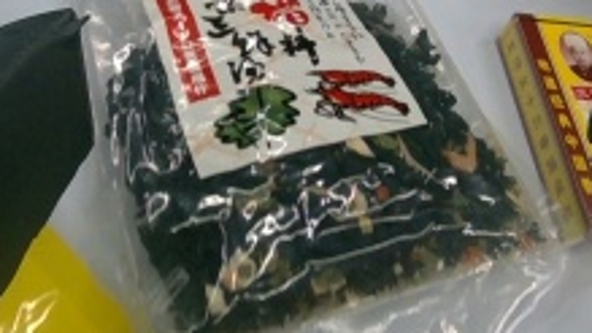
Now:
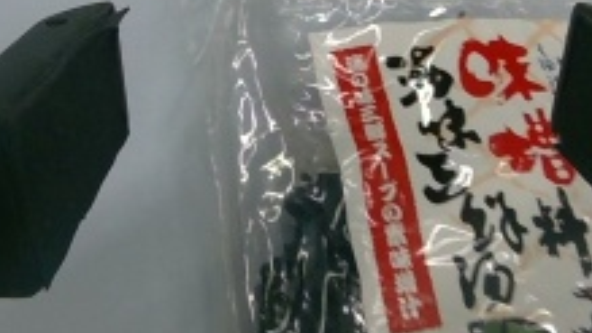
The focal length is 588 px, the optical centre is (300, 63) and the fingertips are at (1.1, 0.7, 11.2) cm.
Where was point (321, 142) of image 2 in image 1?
[144, 21]
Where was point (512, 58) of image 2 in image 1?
out of view
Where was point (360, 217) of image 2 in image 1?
[167, 49]
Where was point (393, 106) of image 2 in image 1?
out of view
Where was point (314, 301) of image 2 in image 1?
[141, 92]
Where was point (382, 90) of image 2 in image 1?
out of view
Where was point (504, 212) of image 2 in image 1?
[259, 39]
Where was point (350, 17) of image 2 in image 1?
out of view
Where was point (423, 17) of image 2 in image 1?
out of view
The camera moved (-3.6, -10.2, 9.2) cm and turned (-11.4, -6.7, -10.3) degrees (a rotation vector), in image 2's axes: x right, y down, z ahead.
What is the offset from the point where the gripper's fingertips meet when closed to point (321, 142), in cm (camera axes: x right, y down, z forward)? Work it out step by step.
Same point in image 1: (144, 21)
Lens distortion: small
Without the rotation = (144, 21) rotated by (11.4, 6.7, 10.3) degrees = (232, -119)
Disparity in y = -119 - 142 = -261 px
Pixels from centre = -119 - 63 = -182 px
Depth = (focal length × move down - pixels from centre × move ahead) / disparity = (588 × (-10.2) - (-182) × 9.2) / (-261) = (-5997.6 - (-1674.4)) / (-261) = -4323.2 / (-261) = 16.6 cm
Right of the camera = (x - centre x) × depth / focal length = (321 - 300) × 16.6 / 588 = 0.6 cm
Down from the camera = (y - centre y) × depth / focal length = (142 - 63) × 16.6 / 588 = 2.2 cm
Offset = (right, down, depth) - fingertips = (0.6, 2.2, 16.6) - (1.1, 0.7, 11.2) = (-0.5, 1.5, 5.4) cm
Would the fingertips close on that exact spot? no
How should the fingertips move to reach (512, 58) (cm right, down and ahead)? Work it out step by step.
Same point in image 1: out of view, so can't triangulate
Depth by eye ≈ 18.2 cm
Right of the camera = (x - centre x) × depth / focal length = (512 - 300) × 18.2 / 588 = 6.6 cm
Down from the camera = (y - centre y) × depth / focal length = (58 - 63) × 18.2 / 588 = -0.2 cm
Offset = (right, down, depth) - fingertips = (6.6, -0.2, 18.2) - (1.1, 0.7, 11.2) = (5.5, -0.9, 7.0) cm
Would the fingertips close on that exact spot? no
